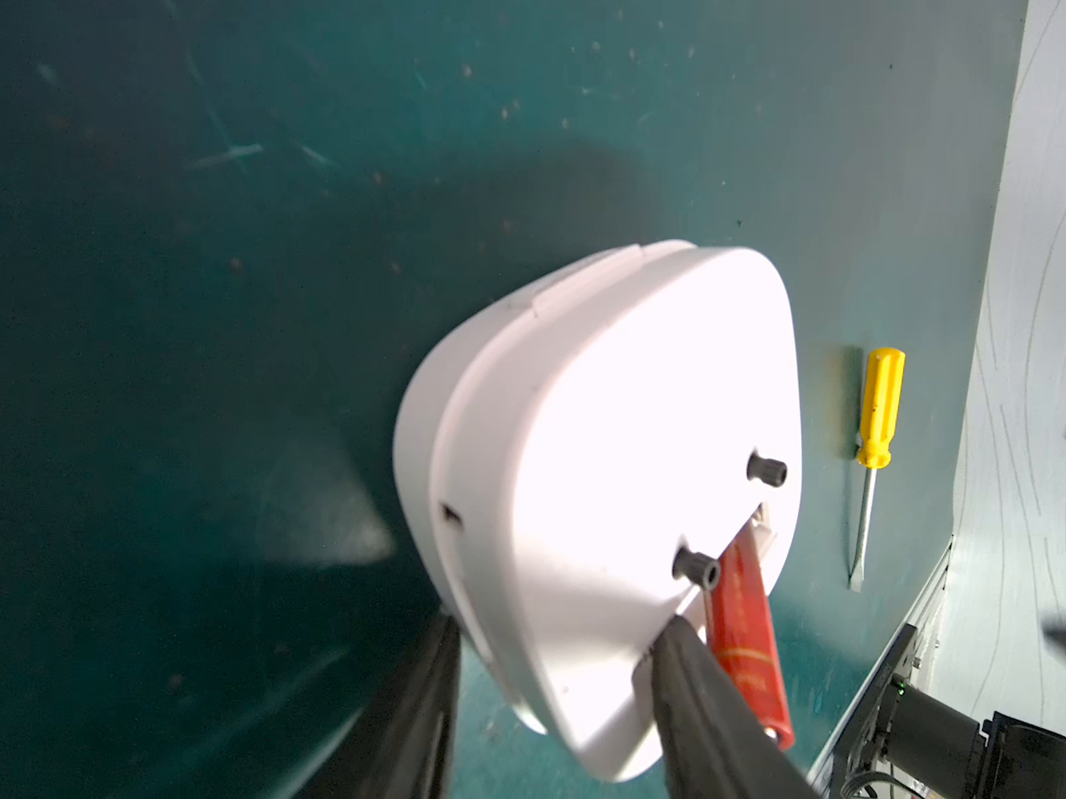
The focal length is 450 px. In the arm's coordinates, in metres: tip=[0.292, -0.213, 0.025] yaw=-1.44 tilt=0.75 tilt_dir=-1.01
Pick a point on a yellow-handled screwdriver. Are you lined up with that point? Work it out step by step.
Yellow-handled screwdriver: pixel (885, 364)
Going straight down, the gripper lands at: (559, 641)
Offset right in the image ≈ 0.239 m
Offset up in the image ≈ 0.033 m
Image right, in the arm's axes = (cos(yaw), sin(yaw)) = (cos(-1.44), sin(-1.44)) = (0.130, -0.991)
Image up, in the arm's axes = (-sin(yaw), cos(yaw)) = (0.991, 0.130)
Move = offset right * image right + offset up * image up = 0.239 * (0.130, -0.991) + 0.033 * (0.991, 0.130) = (0.064, -0.233) m
New position = tip + move = (0.292, -0.213) + (0.064, -0.233) = (0.356, -0.446) m
Length of the move = sqrt(0.064^2 + (-0.233)^2) = 0.242 m
Lined up (within 0.02 m)? 0.242 >= 0.02, so no
